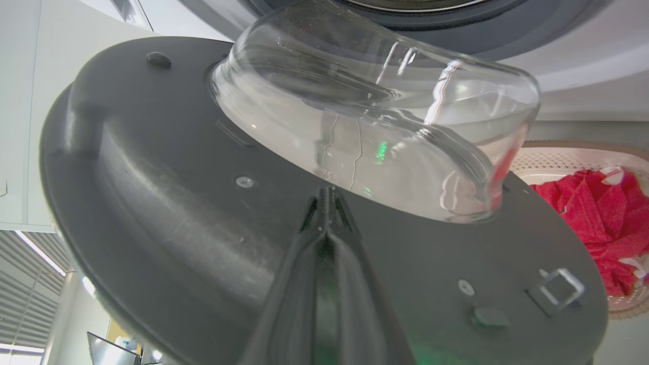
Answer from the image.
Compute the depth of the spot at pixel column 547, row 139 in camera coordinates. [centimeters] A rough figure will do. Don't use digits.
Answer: Forty-two centimetres
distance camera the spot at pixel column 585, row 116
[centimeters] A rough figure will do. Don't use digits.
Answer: Thirty-six centimetres
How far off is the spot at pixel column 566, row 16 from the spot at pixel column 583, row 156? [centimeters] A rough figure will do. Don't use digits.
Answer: Twenty-seven centimetres
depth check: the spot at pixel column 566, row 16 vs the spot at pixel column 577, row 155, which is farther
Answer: The spot at pixel column 577, row 155
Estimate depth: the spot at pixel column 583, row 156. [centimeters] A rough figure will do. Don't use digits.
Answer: Thirty-seven centimetres
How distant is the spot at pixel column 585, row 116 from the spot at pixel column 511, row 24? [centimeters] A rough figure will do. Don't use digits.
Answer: Twenty-four centimetres
